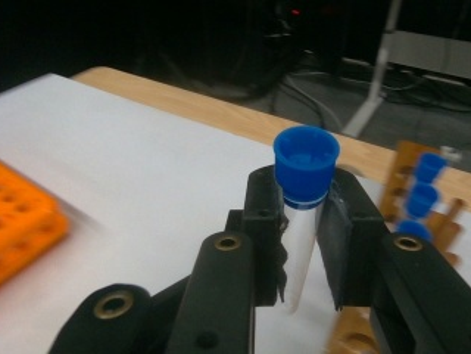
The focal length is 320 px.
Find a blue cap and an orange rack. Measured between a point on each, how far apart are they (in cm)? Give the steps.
Blue cap: pixel (305, 143), depth ≈ 7.6 cm
Orange rack: pixel (11, 220), depth ≈ 26.6 cm
Offset in the image plane ≈ 22.8 cm
Depth offset = 26.6 − 7.6 = 19.0 cm
Straight-line distance = √(offset in the image plane² + depth offset²) = √(22.8² + 19.0²) = 29.7 cm
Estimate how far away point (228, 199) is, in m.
0.349
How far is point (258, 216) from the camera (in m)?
0.069
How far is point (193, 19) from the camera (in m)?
1.435
